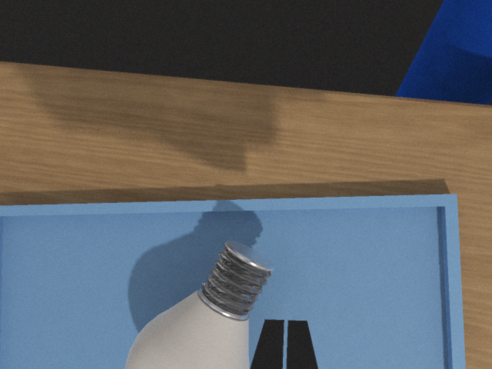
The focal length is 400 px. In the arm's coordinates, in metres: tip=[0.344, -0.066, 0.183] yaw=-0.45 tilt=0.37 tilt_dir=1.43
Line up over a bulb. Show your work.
Bulb: at (207, 318)
Going straight down, the gripper lands at: (307, 285)
Error right in the image ≈ -0.038 m
Error up in the image ≈ -0.007 m
Image right, in the arm's axes = (cos(yaw), sin(yaw)) = (cos(-0.45), sin(-0.45)) = (0.900, -0.435)
Image up, in the arm's axes = (-sin(yaw), cos(yaw)) = (0.435, 0.900)
Move = error right * image right + error up * image up = -0.038 * (0.900, -0.435) + (-0.007) * (0.435, 0.900) = (-0.037, 0.010) m
New position = tip + move = (0.344, -0.066) + (-0.037, 0.010) = (0.307, -0.056) m
Length of the move = sqrt((-0.037)^2 + 0.010^2) = 0.038 m
Lined up before the move (within 0.02 m)? 0.038 >= 0.02, so no
